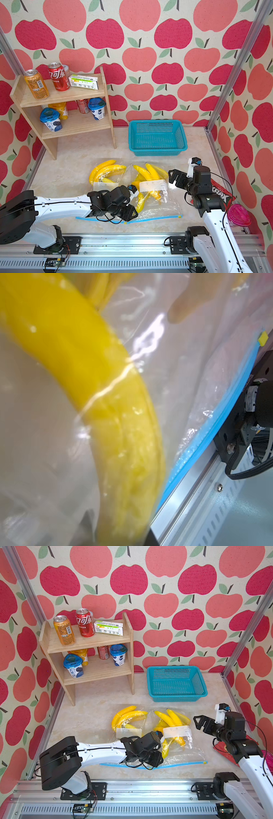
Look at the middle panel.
- Tell me the distance between pixel (136, 533) and pixel (59, 545). Use inches.
- about 3.6 inches
- Distance from pixel (208, 508) to pixel (28, 542), in inches?
- about 8.4 inches
- Please tell me whether pixel (254, 409) or pixel (136, 533) is farther from the camera.
- pixel (254, 409)
- distance from pixel (199, 499) to pixel (183, 481), in inches?
- about 1.6 inches
- By how much does the camera's distance to pixel (199, 499) exceed its distance to pixel (28, 542), in inches?
- about 4.7 inches
